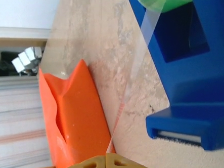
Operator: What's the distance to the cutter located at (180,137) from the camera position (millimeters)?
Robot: About 96 millimeters from the camera.
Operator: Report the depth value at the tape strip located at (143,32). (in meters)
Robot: Roughly 0.125 meters.
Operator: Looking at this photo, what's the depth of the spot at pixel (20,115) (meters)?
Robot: It's about 0.872 meters away.
